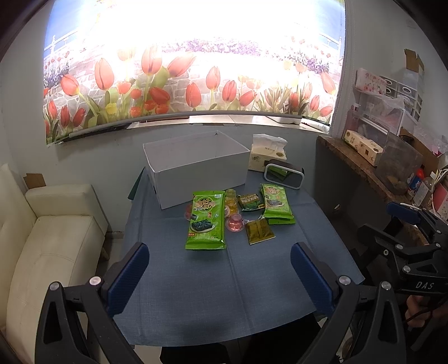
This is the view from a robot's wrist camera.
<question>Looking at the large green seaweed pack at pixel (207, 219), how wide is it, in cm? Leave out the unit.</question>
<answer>7.8</answer>
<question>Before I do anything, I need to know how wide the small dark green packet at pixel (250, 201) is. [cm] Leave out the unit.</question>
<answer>6.5</answer>
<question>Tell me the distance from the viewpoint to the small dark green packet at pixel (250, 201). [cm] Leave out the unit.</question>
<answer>47.9</answer>
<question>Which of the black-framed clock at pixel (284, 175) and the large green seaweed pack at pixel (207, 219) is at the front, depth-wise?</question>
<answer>large green seaweed pack</answer>
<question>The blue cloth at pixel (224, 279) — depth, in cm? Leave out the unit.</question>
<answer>31.6</answer>
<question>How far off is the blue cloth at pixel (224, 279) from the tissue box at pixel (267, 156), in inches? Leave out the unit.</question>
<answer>17.4</answer>
